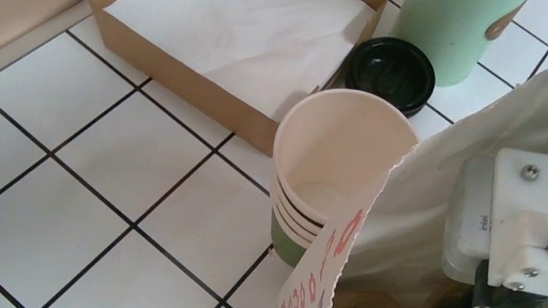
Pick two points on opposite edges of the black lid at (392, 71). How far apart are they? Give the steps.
Actual size ≈ 9.0 cm
Endpoints: (353, 52), (433, 91)
Apparent size = √((433 − 353)² + (91 − 52)²) = 89 px
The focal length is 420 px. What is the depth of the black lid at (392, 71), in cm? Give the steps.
Depth = focal length × actual size / apparent size = 420 × 9.0 / 89 = 42.5 cm
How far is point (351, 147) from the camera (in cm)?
29.2
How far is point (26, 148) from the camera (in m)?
0.366
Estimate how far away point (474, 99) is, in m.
0.479
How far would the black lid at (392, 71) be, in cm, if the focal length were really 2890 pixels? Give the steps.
Depth = focal length × actual size / apparent size = 2890 × 9.0 / 89 = 292.2 cm
